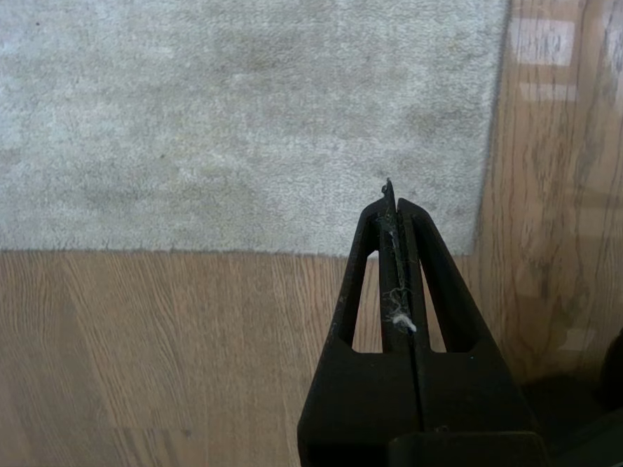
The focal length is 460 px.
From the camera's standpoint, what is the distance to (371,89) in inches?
17.00

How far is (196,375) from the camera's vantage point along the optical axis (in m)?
0.616

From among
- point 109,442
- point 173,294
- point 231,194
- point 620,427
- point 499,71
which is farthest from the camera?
point 109,442

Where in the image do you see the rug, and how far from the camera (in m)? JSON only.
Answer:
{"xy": [186, 104], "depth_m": 0.464}

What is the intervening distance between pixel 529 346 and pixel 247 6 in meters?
0.492

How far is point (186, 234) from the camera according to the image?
0.521 metres

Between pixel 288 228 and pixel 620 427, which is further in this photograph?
pixel 288 228

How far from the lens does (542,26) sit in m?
0.401

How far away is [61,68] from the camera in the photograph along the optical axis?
46.9 cm

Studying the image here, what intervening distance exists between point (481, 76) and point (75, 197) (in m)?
0.448

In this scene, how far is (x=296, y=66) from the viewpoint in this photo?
0.435 m

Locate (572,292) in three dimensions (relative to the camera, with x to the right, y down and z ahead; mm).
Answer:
(304, 69, 499)

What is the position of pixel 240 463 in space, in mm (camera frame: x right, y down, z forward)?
(-103, 339, 672)

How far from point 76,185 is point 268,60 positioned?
0.258 m

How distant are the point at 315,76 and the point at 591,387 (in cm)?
50.6

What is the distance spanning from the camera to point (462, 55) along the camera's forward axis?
1.339ft

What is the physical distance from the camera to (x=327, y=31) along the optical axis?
16.53 inches

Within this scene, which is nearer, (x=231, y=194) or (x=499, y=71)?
(x=499, y=71)
